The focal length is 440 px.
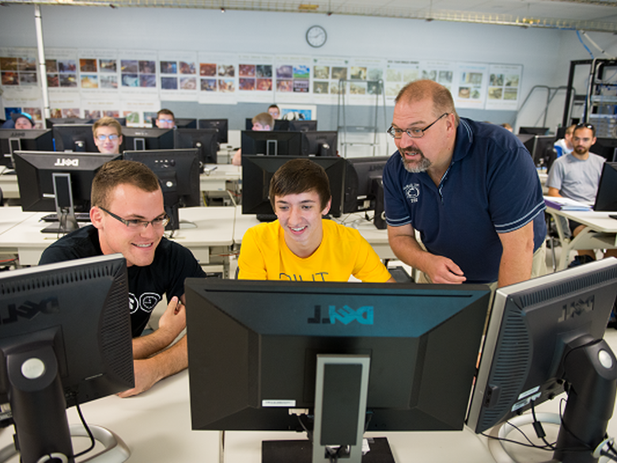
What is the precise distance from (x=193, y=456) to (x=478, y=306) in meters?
0.69

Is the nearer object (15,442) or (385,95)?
(15,442)

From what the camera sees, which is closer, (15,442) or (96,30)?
(15,442)

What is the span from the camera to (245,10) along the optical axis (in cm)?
668

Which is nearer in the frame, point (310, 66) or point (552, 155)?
point (552, 155)

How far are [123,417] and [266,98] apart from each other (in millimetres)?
6887

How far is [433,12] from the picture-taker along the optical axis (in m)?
6.79

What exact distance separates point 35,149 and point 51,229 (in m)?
2.00

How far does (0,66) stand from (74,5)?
5.75 ft

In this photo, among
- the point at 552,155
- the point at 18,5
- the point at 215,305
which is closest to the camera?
the point at 215,305

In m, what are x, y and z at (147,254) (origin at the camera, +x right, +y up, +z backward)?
(-0.52, -0.07, -1.40)

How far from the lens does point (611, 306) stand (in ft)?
3.26

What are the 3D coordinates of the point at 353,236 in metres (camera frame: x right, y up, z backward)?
(0.18, -0.02, -1.74)

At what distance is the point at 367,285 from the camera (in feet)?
2.54

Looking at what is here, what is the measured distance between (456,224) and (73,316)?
1310 mm

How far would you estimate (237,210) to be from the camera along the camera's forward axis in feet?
10.7

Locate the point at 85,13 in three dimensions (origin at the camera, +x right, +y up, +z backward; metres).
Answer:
(-3.45, 3.37, -6.73)

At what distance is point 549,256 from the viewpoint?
428cm

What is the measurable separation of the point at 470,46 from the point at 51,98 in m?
7.13

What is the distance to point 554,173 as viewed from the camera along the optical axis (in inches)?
160

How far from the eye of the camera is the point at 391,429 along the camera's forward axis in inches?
34.6

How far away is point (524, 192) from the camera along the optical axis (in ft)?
4.81

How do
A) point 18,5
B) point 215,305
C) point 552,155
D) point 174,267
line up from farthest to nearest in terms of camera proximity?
point 18,5, point 552,155, point 174,267, point 215,305
